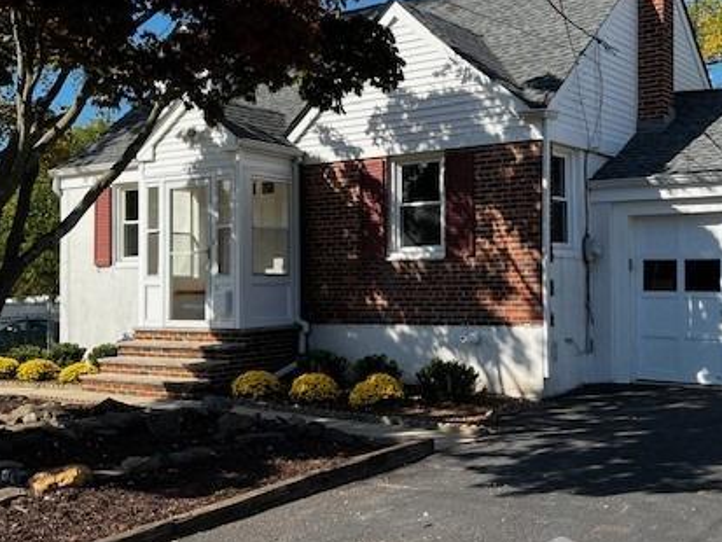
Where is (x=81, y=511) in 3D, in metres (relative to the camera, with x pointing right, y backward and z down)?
(-2.04, -7.06, 1.75)

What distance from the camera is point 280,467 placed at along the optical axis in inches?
335

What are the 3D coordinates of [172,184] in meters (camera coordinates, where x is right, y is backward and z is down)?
(-3.04, -15.36, -1.40)

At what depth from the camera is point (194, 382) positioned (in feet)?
44.0

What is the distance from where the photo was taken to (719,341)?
13.2 metres

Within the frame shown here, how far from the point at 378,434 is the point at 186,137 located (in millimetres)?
6687

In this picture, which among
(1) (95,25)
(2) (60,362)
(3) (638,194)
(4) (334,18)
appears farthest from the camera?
(2) (60,362)

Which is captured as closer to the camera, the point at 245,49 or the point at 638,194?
the point at 245,49

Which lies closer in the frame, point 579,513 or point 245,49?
point 579,513

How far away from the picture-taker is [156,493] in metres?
7.60

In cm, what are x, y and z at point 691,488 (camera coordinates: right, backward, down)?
(272, -770, 179)

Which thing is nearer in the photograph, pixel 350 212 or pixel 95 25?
pixel 95 25

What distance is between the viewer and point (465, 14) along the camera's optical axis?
16.5 m

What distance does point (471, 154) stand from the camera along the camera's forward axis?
1352 cm

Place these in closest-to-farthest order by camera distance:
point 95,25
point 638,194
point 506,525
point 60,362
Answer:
point 506,525, point 95,25, point 638,194, point 60,362

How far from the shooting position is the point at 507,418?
11407mm

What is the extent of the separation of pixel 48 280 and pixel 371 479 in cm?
3381

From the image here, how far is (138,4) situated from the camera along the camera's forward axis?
8936mm

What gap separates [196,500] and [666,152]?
380 inches

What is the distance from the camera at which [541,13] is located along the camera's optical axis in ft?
49.8

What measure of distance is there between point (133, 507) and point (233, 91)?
497 centimetres

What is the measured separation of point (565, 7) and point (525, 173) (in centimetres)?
379

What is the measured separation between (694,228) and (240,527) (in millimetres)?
8987
